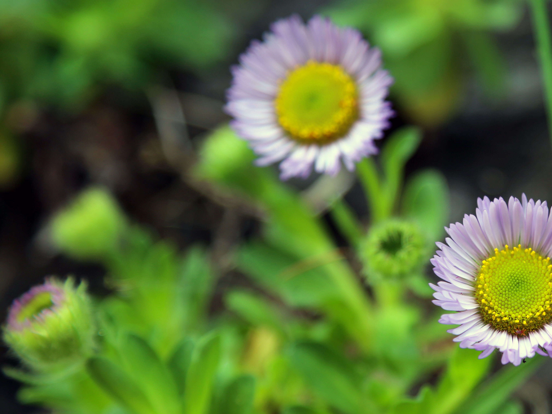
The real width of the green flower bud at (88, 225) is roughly 1.4cm.
